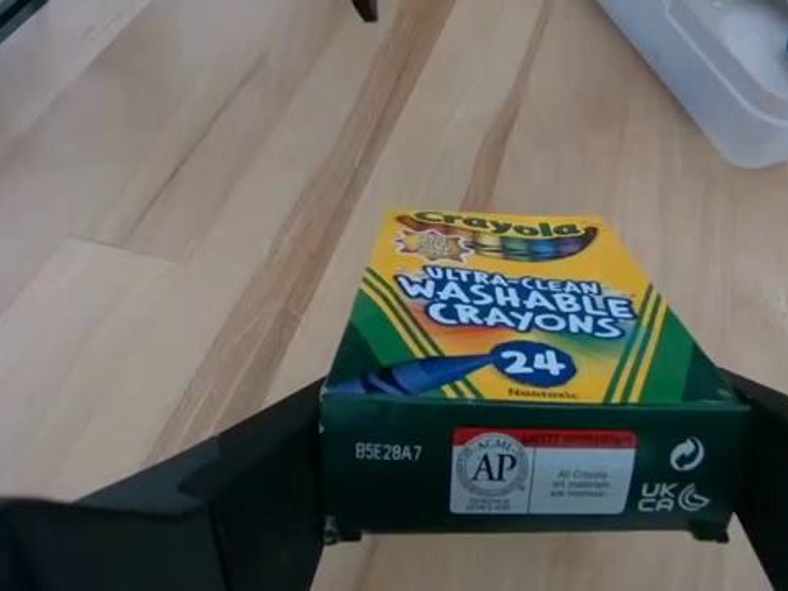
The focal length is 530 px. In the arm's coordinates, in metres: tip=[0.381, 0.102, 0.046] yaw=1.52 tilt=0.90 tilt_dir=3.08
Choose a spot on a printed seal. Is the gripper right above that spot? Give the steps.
Printed seal: pixel (493, 468)
Where the gripper would land: (524, 388)
Error right in the picture ~ -0.008 m
Error up in the picture ~ -0.019 m
Picture right, in the arm's axes = (cos(yaw), sin(yaw)) = (cos(1.52), sin(1.52)) = (0.051, 0.999)
Picture up, in the arm's axes = (-sin(yaw), cos(yaw)) = (-0.999, 0.051)
Move = error right * picture right + error up * picture up = -0.008 * (0.051, 0.999) + (-0.019) * (-0.999, 0.051) = (0.019, -0.009) m
Goal = tip + move = (0.381, 0.102) + (0.019, -0.009) = (0.400, 0.093) m
Length of the move = sqrt(0.019**2 + (-0.009)**2) = 0.021 m
Lined up (within 0.02 m)? 0.021 >= 0.02, so no
